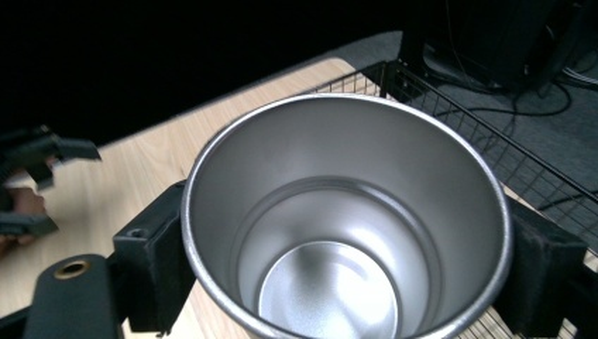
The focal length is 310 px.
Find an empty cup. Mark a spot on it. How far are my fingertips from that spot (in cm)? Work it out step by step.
Where the fingertips would meet: at (322, 187), depth ≈ 11.2 cm
Empty cup: at (346, 233), depth ≈ 11.1 cm
Forward = object depth - fingertip depth = 11.1 - 11.2 = -0.1 cm
Right of the fingertips ≈ 0.8 cm
Down from the fingertips ≈ 1.7 cm
Straight-line distance = sqrt(forward^2 + right^2 + down^2) = sqrt((-0.1)^2 + 0.8^2 + 1.7^2) = 1.9 cm
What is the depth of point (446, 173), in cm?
8.0
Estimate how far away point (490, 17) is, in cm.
135.0
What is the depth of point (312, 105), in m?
0.089
